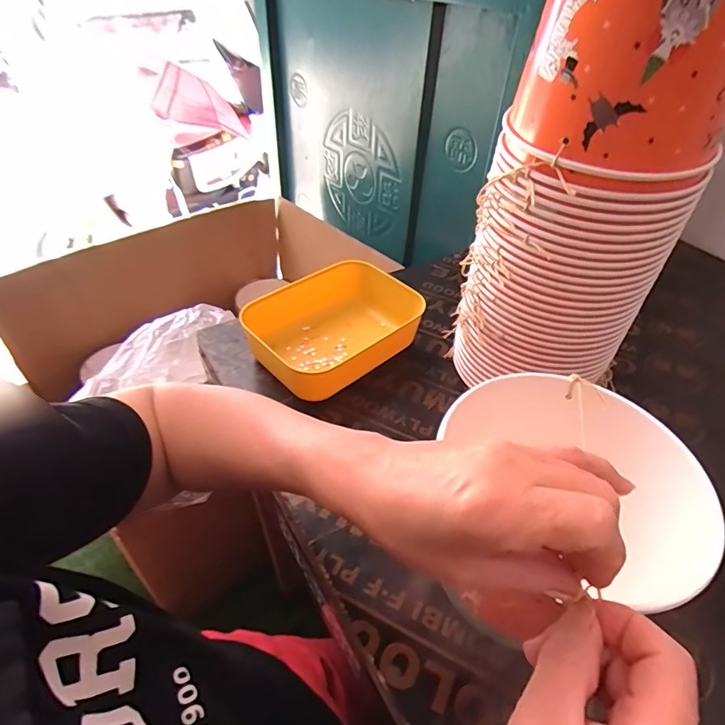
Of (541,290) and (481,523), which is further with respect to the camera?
(541,290)

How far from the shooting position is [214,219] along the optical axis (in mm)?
1107

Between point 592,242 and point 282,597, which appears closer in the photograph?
point 592,242

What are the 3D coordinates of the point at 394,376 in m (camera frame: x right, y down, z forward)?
(0.037, 0.017, 0.533)

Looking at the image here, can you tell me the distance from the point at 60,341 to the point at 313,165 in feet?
2.458

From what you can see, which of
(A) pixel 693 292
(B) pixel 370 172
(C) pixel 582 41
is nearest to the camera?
(C) pixel 582 41

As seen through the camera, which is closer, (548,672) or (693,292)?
(548,672)

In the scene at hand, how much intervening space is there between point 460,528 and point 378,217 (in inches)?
35.95

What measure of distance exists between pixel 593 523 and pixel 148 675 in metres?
0.240

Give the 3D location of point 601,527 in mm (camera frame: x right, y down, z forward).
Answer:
(92, 64, 178)

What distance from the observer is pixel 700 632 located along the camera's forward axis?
339 millimetres

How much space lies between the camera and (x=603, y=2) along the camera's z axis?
277 millimetres

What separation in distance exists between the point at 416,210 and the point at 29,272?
2.671 ft

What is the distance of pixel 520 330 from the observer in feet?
1.455

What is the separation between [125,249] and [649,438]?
1049mm

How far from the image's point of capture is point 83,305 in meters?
1.033

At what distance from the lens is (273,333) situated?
0.548 m

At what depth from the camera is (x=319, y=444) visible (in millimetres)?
265

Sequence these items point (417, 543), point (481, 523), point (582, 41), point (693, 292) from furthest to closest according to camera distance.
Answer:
point (693, 292), point (582, 41), point (417, 543), point (481, 523)

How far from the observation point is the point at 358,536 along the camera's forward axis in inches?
15.27

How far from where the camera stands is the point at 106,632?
0.236 m

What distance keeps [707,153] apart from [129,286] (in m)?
1.056

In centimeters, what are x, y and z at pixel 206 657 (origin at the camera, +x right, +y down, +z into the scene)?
(-9.2, 17.5, 27.3)
